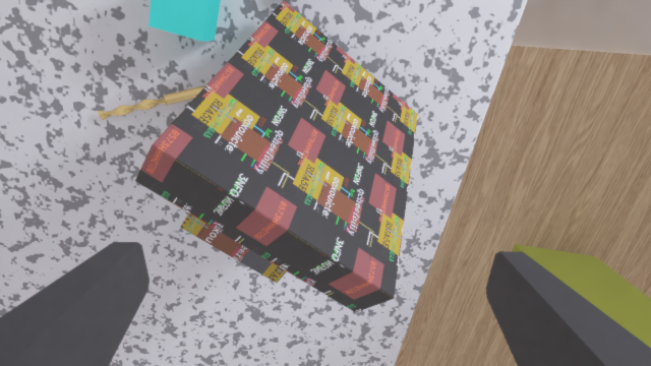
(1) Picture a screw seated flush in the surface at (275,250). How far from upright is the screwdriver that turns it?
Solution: 29 deg.
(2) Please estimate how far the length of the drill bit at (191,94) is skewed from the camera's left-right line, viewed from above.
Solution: 12 deg.
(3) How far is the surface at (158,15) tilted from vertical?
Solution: 90 deg.
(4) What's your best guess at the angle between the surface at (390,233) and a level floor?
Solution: 61 deg.
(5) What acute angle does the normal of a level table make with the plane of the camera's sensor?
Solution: 67 deg.
